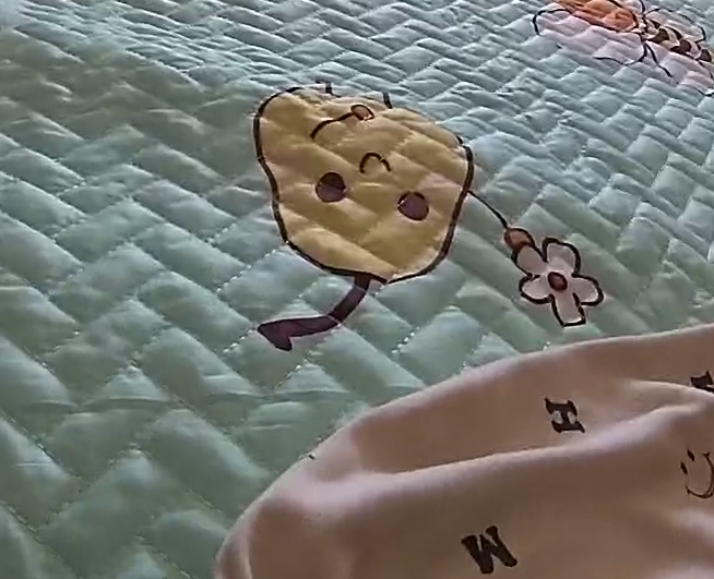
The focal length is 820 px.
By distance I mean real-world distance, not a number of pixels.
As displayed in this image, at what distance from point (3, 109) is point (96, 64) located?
0.044 metres

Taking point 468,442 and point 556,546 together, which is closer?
point 556,546

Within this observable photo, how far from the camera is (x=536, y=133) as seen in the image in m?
0.326

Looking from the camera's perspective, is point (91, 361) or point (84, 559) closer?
point (84, 559)

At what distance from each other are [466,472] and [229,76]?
0.637 ft

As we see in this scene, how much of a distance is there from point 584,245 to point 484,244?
0.130 feet

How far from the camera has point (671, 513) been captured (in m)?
0.175

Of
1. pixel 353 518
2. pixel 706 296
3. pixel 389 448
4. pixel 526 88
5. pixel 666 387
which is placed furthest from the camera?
pixel 526 88

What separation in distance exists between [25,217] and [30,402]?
0.068 m

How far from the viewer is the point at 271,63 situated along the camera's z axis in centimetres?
31.7

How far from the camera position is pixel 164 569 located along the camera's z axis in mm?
154

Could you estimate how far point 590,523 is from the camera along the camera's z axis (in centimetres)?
15.9

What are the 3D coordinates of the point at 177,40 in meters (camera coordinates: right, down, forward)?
(-0.070, -0.103, 0.317)

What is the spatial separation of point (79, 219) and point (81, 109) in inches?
2.37

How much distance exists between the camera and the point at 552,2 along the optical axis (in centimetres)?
47.3

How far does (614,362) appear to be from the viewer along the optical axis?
0.220m

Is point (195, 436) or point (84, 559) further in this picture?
point (195, 436)

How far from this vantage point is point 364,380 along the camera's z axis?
7.98 inches

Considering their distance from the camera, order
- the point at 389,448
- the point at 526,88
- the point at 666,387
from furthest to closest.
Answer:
the point at 526,88 → the point at 666,387 → the point at 389,448

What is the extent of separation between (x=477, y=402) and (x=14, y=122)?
0.175 m

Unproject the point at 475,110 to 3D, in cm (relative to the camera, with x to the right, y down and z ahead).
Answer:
(4.9, -7.4, 32.7)

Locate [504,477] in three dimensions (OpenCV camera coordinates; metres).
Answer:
(0.030, 0.036, 0.157)

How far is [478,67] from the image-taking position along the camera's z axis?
0.364 m
